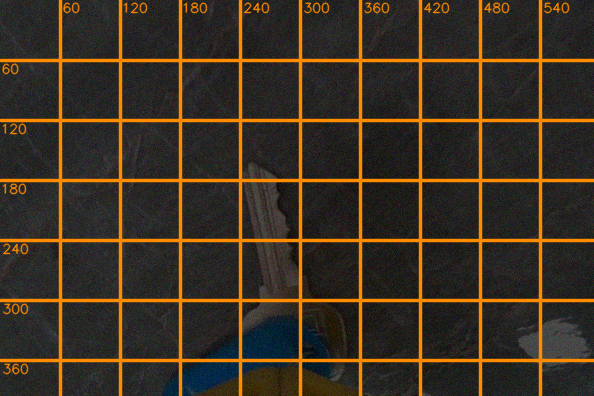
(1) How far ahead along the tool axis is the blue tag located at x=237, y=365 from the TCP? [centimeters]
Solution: 1.3
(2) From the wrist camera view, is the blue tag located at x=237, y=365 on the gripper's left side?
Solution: yes
